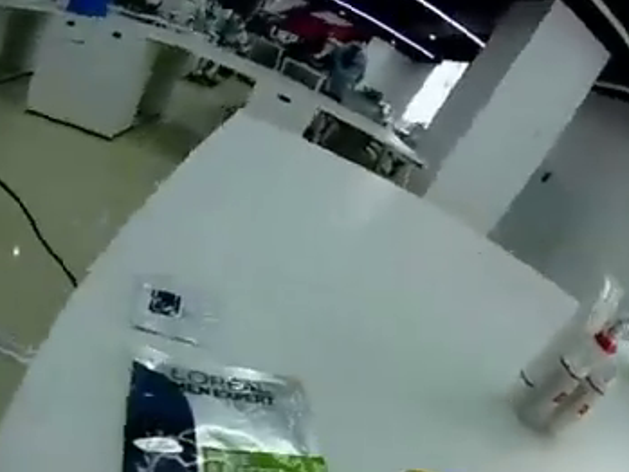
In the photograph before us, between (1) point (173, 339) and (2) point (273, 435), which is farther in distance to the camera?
(1) point (173, 339)

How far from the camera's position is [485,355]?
319mm

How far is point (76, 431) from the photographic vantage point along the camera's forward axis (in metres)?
0.16

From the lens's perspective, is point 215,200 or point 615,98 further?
point 615,98

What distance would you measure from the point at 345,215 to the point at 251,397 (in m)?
0.25

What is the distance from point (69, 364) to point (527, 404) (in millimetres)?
353

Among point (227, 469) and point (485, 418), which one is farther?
point (485, 418)

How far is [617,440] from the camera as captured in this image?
276mm

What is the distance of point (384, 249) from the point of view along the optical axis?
396 millimetres

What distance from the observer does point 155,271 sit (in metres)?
0.28

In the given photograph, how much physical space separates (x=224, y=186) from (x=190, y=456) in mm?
276

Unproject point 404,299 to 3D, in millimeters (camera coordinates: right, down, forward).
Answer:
(83, 59, 343)

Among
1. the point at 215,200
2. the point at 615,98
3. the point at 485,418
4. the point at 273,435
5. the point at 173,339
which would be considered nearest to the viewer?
the point at 273,435

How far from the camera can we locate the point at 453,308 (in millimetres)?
356

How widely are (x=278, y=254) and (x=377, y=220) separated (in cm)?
14.9

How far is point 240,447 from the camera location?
19.1cm

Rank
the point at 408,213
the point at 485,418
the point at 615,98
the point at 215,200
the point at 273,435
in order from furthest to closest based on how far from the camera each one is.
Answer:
the point at 615,98 → the point at 408,213 → the point at 215,200 → the point at 485,418 → the point at 273,435

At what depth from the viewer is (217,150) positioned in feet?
1.49

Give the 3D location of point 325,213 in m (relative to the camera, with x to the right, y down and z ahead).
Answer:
(0.011, -0.024, 0.412)

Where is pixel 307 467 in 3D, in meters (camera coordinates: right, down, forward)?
(-0.007, 0.133, 0.192)

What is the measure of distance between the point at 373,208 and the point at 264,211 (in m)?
0.15

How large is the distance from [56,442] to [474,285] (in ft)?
1.37

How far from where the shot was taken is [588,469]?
0.779ft
